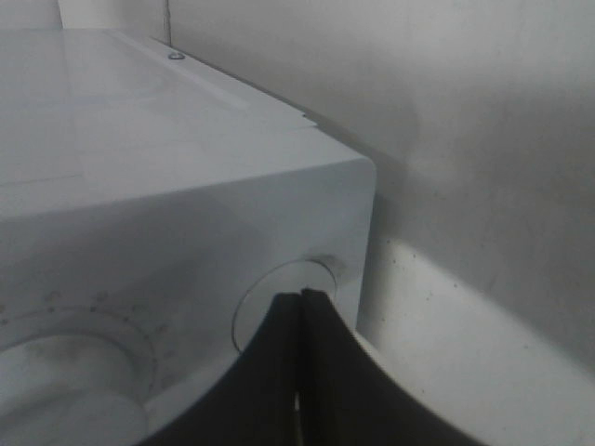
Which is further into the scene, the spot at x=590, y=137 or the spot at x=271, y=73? the spot at x=271, y=73
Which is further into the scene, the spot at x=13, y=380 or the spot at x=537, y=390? the spot at x=537, y=390
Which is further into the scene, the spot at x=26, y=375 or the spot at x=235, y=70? the spot at x=235, y=70
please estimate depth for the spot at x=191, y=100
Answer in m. 0.172 metres
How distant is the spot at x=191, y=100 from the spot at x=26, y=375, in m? 0.110 metres
